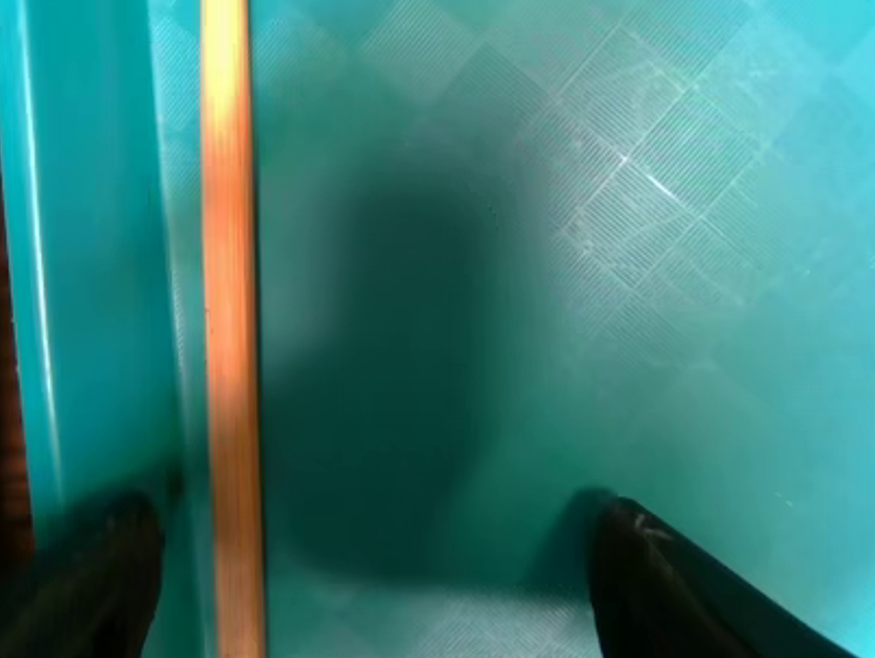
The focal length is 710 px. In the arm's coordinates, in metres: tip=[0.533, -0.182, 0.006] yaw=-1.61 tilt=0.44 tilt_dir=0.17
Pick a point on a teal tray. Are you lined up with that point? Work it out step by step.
Teal tray: at (660, 147)
Going straight down, the gripper lands at: (375, 512)
Gap right in the picture ≈ 0.038 m
Gap up in the picture ≈ 0.052 m
Picture right, in the arm's axes = (cos(yaw), sin(yaw)) = (cos(-1.61), sin(-1.61)) = (-0.039, -0.999)
Picture up, in the arm's axes = (-sin(yaw), cos(yaw)) = (0.999, -0.039)
Move = gap right × picture right + gap up × picture up = 0.038 × (-0.039, -0.999) + 0.052 × (0.999, -0.039) = (0.050, -0.040) m
Target = tip + move = (0.533, -0.182) + (0.050, -0.040) = (0.583, -0.222) m
Distance to move = √(0.050² + (-0.040)²) = 0.064 m
Lined up (within 0.02 m)? 0.064 ≥ 0.02, so no
